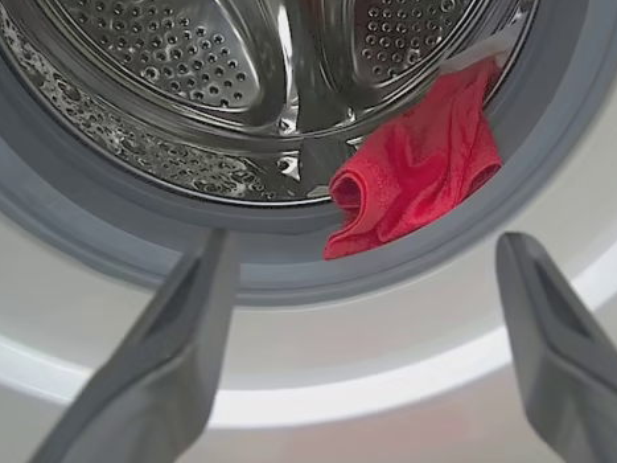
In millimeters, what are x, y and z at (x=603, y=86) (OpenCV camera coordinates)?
(134, -65, 277)

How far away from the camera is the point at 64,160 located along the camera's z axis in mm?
300

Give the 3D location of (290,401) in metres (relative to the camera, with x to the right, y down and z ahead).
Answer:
(-0.009, 0.096, 0.375)

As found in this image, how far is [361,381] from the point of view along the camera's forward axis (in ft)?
1.217

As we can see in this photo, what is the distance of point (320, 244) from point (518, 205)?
10.2 cm

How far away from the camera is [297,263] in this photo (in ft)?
1.105

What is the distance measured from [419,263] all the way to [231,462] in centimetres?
17.0

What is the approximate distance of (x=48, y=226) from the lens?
1.008 ft

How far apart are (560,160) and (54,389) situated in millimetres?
278

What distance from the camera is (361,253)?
33.4 cm

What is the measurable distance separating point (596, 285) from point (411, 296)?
0.100 metres

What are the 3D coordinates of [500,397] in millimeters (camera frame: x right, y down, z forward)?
(117, 101, 388)

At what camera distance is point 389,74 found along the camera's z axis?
634 millimetres

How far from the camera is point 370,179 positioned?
308mm

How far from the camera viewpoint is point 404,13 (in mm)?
607

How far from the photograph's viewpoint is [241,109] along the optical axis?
0.650 meters
